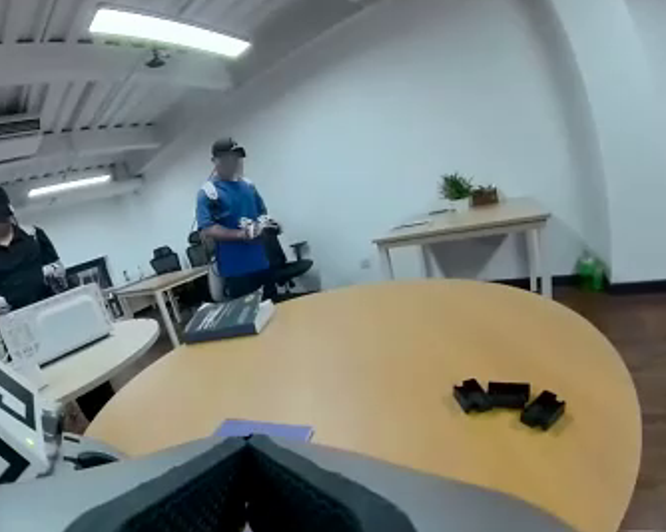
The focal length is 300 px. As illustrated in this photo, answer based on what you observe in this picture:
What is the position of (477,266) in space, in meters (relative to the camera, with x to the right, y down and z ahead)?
(1.270, -0.010, 2.656)

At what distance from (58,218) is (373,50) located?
528.2 cm

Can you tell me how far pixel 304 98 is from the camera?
2888 mm

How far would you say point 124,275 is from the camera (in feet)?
15.51

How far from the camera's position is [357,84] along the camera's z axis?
103.48 inches

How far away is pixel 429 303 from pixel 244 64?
3415 millimetres

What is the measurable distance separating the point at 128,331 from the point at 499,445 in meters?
1.32

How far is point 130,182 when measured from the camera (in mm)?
4447

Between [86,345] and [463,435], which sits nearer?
[463,435]

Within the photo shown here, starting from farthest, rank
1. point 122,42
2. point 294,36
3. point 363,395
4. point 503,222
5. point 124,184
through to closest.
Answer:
point 124,184
point 294,36
point 122,42
point 503,222
point 363,395

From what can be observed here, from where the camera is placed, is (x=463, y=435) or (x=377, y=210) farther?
(x=377, y=210)

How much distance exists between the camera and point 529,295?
0.66m

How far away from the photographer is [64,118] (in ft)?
8.02

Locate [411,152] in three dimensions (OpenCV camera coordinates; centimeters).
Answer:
(71.0, -98.4, 263.6)

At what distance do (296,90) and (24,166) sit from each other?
3.96m

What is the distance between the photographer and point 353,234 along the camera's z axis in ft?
10.25

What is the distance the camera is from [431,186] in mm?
2656

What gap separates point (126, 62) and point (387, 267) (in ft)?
8.91

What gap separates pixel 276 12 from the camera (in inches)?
98.65

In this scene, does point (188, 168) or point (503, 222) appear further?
point (188, 168)

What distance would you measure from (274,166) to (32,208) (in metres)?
3.93

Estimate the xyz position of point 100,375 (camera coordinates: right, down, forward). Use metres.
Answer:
(-0.667, 0.325, 0.671)

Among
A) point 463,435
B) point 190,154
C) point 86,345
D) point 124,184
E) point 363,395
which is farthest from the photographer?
point 124,184
